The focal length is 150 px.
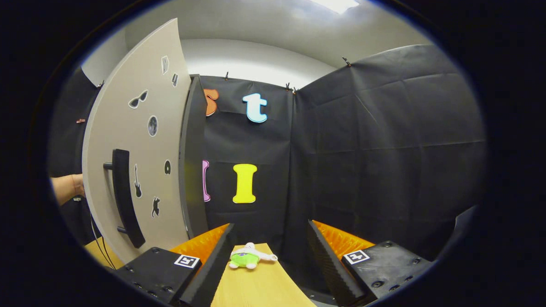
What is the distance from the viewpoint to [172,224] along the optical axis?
0.270m

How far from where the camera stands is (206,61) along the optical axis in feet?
3.102

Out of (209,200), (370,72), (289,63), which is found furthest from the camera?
(289,63)

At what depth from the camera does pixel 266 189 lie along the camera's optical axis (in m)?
0.993

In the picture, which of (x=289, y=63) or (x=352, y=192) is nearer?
(x=352, y=192)

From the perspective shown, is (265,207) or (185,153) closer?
(185,153)

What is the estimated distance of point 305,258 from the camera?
0.802 meters

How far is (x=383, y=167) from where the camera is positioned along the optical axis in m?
0.514

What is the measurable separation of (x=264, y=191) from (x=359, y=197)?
0.614 m

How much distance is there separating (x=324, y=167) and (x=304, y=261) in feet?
2.668

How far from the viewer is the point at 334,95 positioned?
768mm

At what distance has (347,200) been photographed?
654 mm

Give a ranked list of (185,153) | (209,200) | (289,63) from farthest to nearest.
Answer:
(289,63), (209,200), (185,153)

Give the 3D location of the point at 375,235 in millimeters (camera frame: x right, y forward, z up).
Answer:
(484, 464, -428)

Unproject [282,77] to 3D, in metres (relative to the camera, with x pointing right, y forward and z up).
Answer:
(0.094, 1.195, 0.783)

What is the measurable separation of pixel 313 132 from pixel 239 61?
3.169 feet

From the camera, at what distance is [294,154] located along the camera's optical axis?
1058mm

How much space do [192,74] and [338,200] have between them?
3.014ft

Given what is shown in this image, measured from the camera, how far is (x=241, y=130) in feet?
3.048

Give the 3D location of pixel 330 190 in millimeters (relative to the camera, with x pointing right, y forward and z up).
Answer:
(319, 763, -229)

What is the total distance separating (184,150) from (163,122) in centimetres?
14.2

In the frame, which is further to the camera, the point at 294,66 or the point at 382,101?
the point at 294,66

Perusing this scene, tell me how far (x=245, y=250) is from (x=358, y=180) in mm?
664
